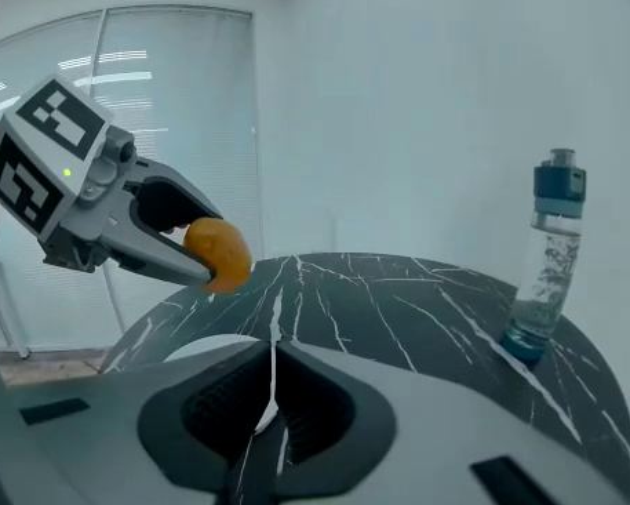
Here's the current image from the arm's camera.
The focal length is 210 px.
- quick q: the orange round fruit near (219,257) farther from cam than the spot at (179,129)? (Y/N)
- N
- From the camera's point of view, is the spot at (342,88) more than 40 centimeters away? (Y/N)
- Y
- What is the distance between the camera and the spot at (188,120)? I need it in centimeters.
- About 97.7 centimeters.
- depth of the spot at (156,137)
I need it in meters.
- I'd say 0.902 meters.
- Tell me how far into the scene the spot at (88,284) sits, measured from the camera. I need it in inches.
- It's 33.1 inches away.
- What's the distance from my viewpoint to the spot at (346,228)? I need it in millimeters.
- Approximately 1043 millimeters.
